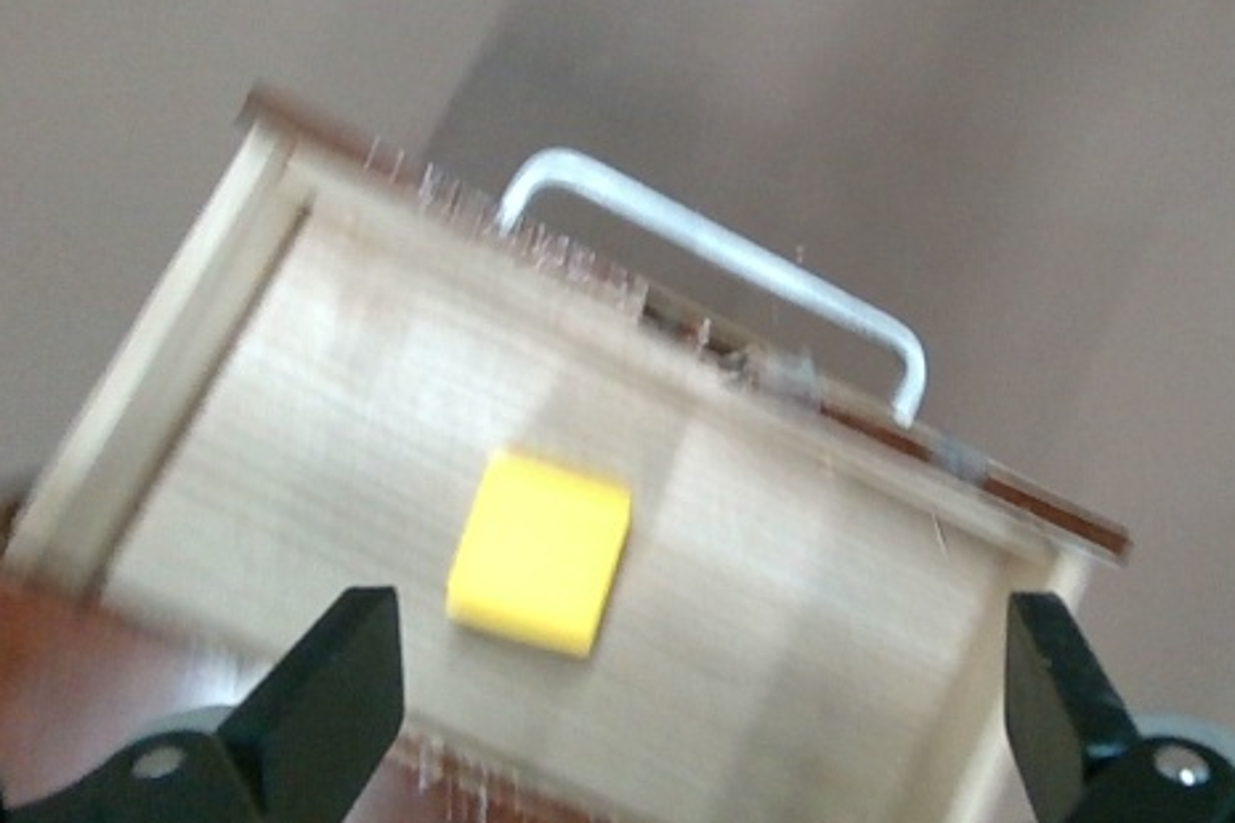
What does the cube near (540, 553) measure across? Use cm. 5.2
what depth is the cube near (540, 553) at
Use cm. 34.1
